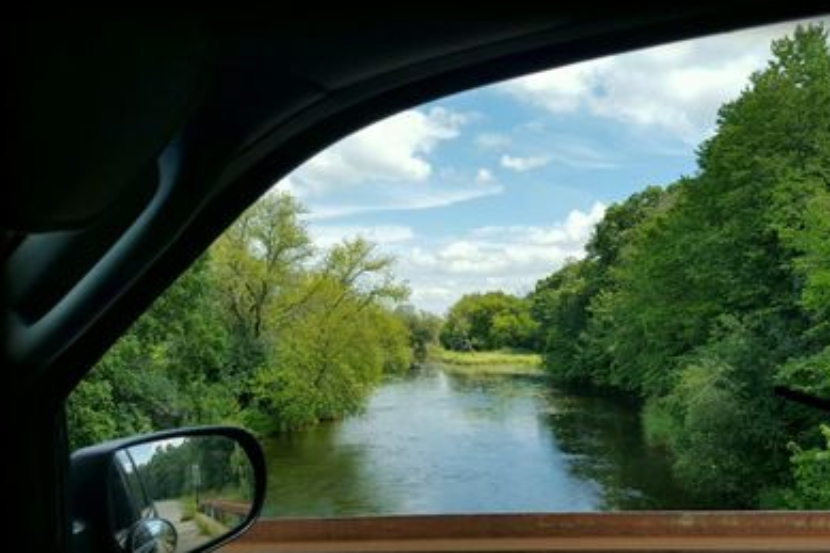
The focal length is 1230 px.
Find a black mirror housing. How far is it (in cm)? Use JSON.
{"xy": [163, 498], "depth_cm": 138.1}
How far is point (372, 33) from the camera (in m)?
1.353
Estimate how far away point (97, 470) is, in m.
1.338
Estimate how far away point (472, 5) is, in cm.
135.0
